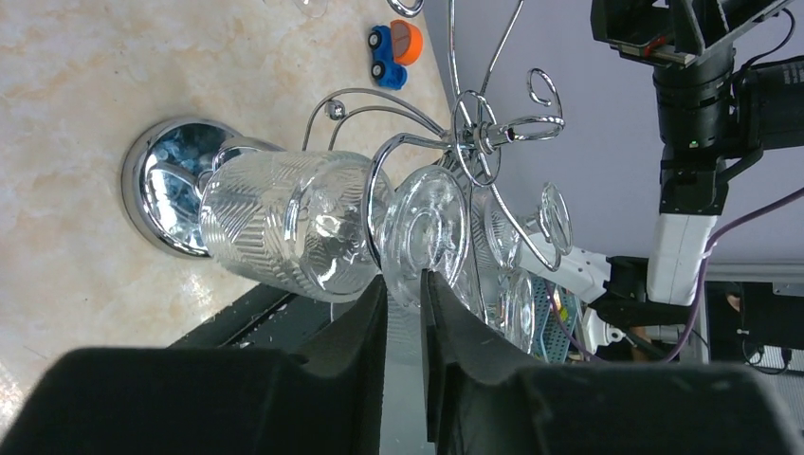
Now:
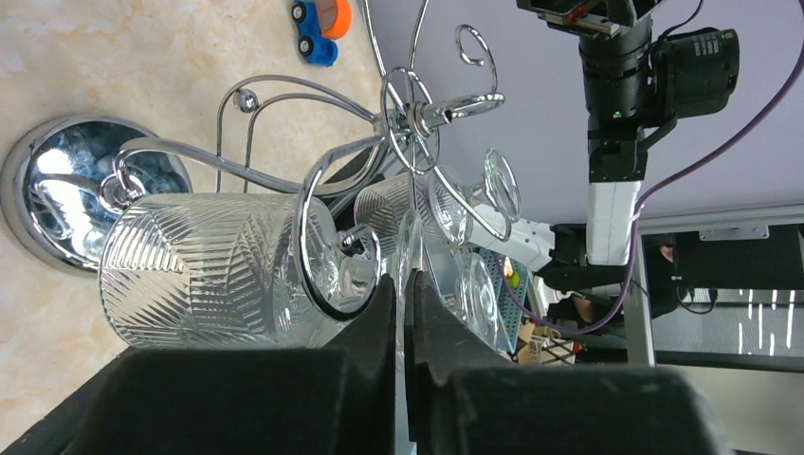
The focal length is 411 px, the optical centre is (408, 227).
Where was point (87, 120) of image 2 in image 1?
[191, 122]
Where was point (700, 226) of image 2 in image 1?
[774, 277]
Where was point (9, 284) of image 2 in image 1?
[112, 258]
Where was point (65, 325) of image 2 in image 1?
[149, 300]
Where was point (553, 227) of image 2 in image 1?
[610, 259]
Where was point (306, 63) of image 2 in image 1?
[377, 85]
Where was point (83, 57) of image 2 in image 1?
[192, 71]
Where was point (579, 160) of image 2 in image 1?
[640, 197]
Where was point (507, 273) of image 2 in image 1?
[555, 307]
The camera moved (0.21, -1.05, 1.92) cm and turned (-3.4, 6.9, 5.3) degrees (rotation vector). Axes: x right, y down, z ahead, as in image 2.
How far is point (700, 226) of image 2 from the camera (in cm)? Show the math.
Match in image 1: (774, 277)
Lens distortion: small
Corrected for the turn = (774, 277) rotated by (3.4, -6.9, -5.3) degrees = (694, 220)
Disparity in x = 694 − 700 = -6 px, too small to triangulate
Depth by eye ≈ 76.8 cm
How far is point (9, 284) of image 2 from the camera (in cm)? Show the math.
Match in image 1: (112, 258)
Lens distortion: small
Corrected for the turn = (112, 258) rotated by (3.4, -6.9, -5.3) degrees = (35, 268)
Disparity in x = 35 − 9 = 26 px
Pixels from centre = 35 − 408 = -373 px
Depth = (focal length × move right − pixels from centre × move ahead) / disparity = (411 × 0.21 − (-373) × 1.92) / 26 = (86.31 − (-716.16)) / 26 = 802.47 / 26 = 30.9 cm
